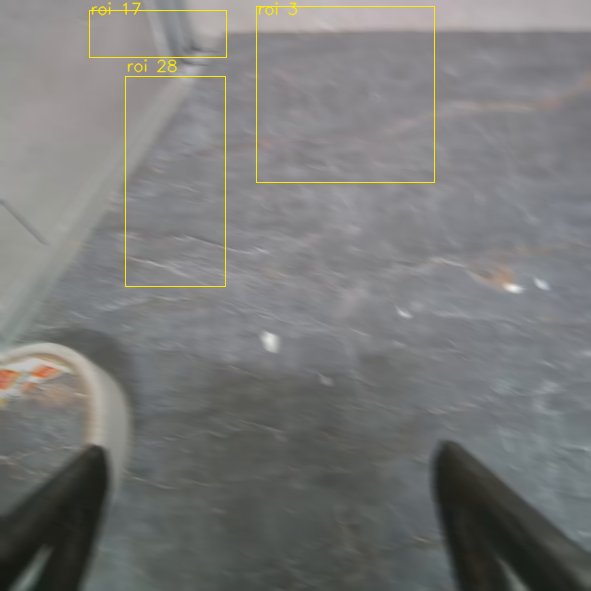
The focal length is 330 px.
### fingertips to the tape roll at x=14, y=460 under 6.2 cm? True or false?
false

